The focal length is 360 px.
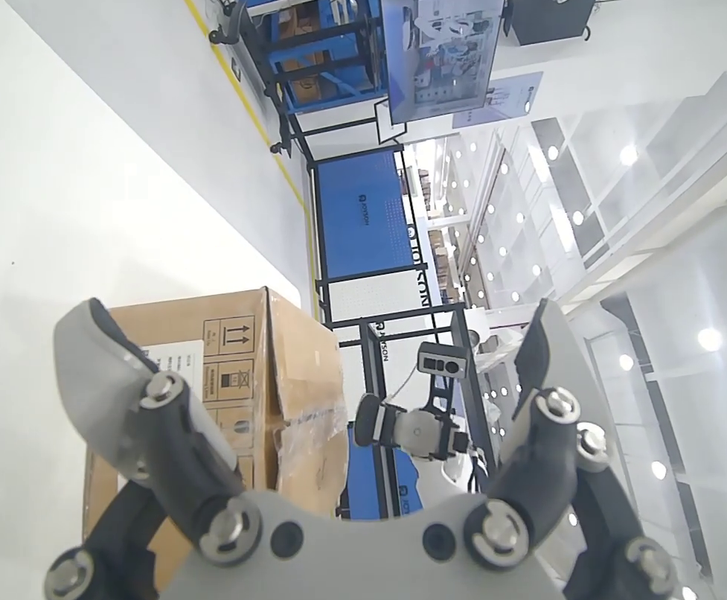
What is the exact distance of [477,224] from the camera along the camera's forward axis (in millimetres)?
6441

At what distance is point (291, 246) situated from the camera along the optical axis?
295.2 cm

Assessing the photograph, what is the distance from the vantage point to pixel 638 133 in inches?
165.83

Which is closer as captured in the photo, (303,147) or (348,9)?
(348,9)

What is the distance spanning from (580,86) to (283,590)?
4550 millimetres

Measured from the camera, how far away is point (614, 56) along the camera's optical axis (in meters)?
3.083

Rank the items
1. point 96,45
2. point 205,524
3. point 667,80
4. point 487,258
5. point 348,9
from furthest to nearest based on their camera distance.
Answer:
point 487,258 > point 667,80 > point 348,9 > point 96,45 > point 205,524

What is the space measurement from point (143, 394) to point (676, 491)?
243.99 inches

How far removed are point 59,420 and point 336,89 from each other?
339.0cm

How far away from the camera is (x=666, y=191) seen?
4.062m

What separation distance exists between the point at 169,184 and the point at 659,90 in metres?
5.009

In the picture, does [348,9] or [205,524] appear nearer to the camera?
[205,524]

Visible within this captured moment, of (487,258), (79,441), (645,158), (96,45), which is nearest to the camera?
(79,441)

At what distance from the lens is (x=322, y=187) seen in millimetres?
3850

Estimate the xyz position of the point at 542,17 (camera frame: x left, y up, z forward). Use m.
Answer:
(-1.492, 2.344, 2.757)

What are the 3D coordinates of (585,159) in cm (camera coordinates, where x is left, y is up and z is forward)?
(-310.6, 195.3, 478.6)

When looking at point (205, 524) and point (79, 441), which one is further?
point (79, 441)

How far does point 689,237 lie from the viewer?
4.290m

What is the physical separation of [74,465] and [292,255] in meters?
2.710

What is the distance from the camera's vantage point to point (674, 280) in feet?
14.897

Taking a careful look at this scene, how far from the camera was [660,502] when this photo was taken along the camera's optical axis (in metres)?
4.252

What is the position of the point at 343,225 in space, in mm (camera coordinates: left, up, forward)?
(208, 773, 3674)

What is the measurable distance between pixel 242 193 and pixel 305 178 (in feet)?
5.755
